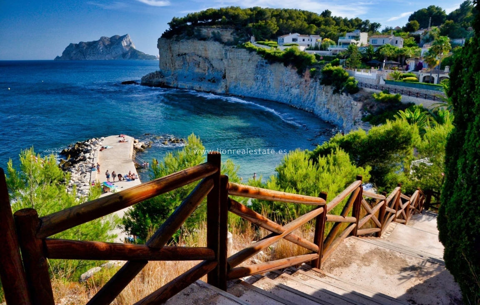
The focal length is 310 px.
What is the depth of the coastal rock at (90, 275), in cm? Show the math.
Edge pixels: (79, 281), (101, 267)
True span ≈ 35.7 cm
Span in the image = √((101 - 79)² + (281 - 267)²) = 26 px
Depth = focal length × true span / span in the image = 310 × 35.7 / 26 = 425.7 cm
